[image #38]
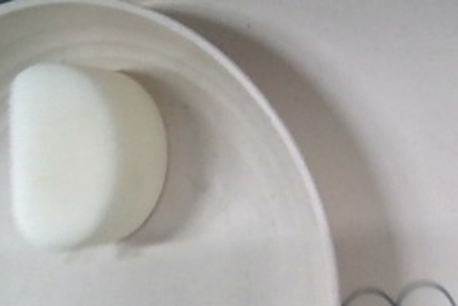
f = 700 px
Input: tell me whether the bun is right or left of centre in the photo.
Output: left
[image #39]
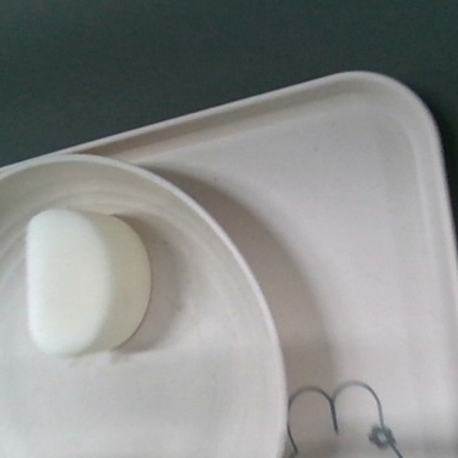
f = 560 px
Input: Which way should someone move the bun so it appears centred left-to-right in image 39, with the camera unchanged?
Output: right
